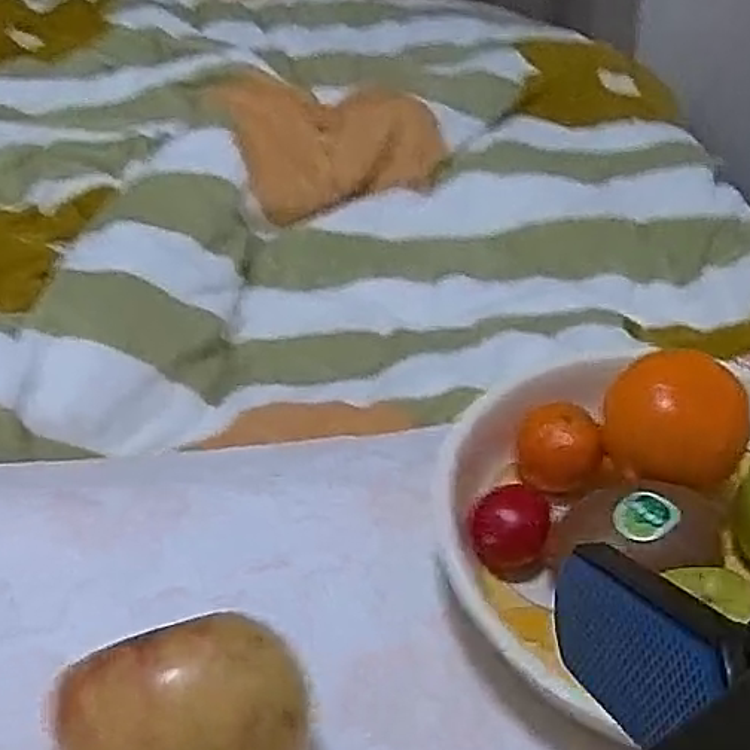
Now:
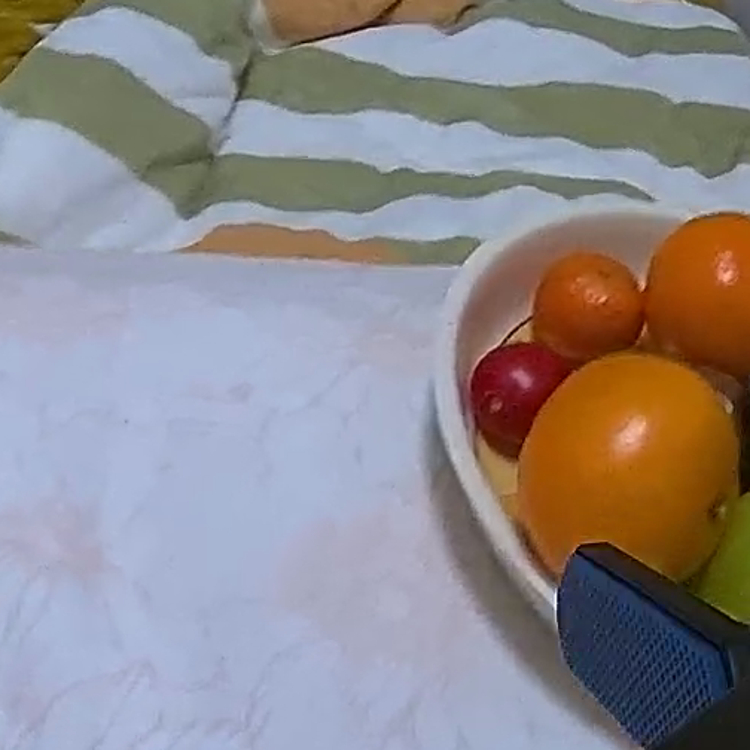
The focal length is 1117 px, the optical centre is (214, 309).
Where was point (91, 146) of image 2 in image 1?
[121, 354]
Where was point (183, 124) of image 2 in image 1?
[199, 320]
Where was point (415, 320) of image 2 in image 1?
[418, 479]
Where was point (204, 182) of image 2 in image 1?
[225, 371]
